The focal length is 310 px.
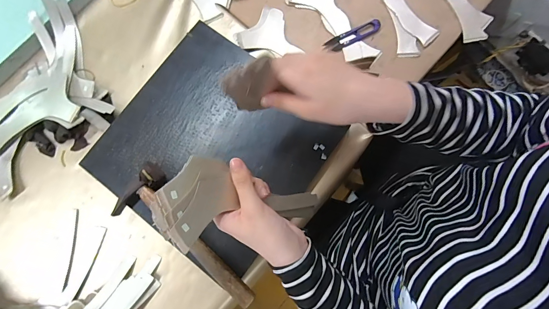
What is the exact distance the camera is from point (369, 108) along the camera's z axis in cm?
32.4

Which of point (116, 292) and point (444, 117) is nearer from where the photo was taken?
point (444, 117)

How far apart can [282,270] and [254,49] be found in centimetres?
34.7

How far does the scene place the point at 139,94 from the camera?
494 millimetres

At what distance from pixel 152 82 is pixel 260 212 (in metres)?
0.304

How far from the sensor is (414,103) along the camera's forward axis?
32.0 centimetres

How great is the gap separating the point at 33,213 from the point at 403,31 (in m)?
0.653

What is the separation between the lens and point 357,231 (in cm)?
49.0

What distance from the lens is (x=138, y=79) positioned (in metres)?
0.524

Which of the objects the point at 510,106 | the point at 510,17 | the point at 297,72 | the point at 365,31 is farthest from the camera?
the point at 510,17

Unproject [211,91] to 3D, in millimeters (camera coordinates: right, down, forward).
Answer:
(-97, -99, 489)

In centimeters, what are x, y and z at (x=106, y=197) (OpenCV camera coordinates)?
(-26.2, 6.7, 49.1)

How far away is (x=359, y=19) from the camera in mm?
524

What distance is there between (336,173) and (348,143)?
0.048m

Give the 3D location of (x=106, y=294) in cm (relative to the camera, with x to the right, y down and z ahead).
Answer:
(-24.1, 20.2, 45.2)

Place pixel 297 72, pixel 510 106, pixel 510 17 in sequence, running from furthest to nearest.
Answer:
pixel 510 17 → pixel 510 106 → pixel 297 72

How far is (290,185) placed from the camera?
0.470 meters

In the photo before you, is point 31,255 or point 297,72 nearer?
point 297,72

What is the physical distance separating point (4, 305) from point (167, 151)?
32.7 cm

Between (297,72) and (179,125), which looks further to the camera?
(179,125)

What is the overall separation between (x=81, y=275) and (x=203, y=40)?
1.316ft

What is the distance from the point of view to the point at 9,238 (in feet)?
1.580

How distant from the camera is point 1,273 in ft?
1.560
